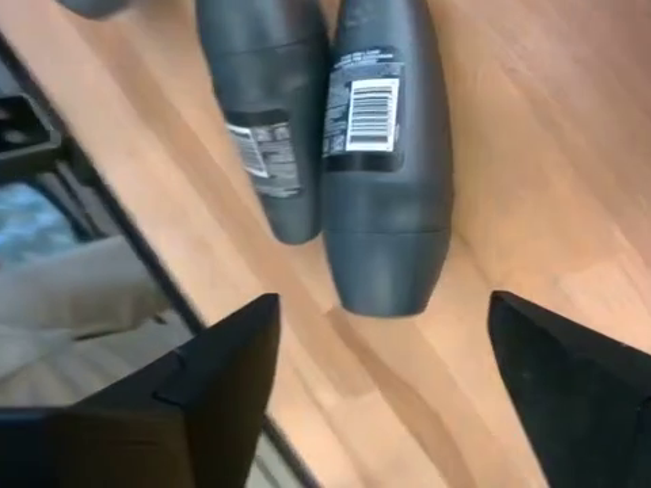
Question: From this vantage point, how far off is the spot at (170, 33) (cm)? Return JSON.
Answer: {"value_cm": 21.4}

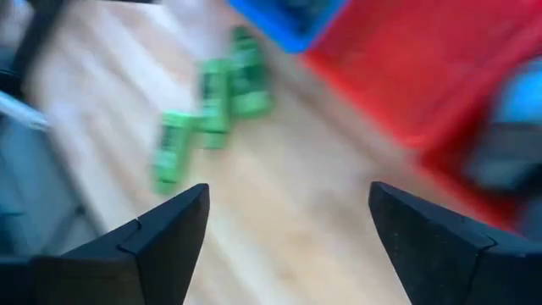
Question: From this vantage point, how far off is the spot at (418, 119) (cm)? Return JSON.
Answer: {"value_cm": 22.7}

